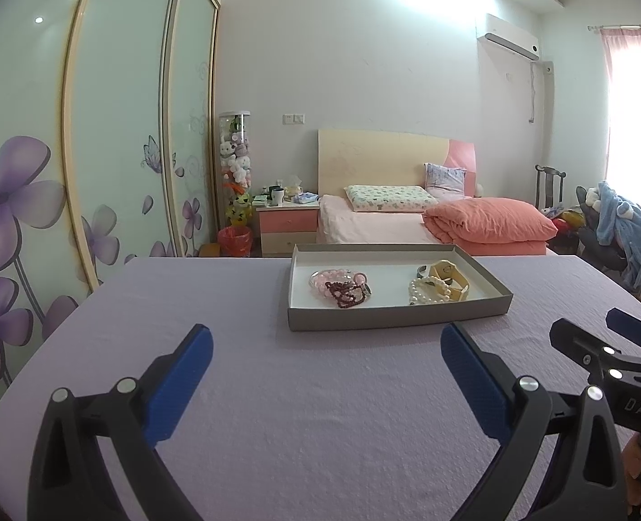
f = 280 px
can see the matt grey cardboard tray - yes
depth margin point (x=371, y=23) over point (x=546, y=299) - 133.8 cm
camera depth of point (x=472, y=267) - 45.6 cm
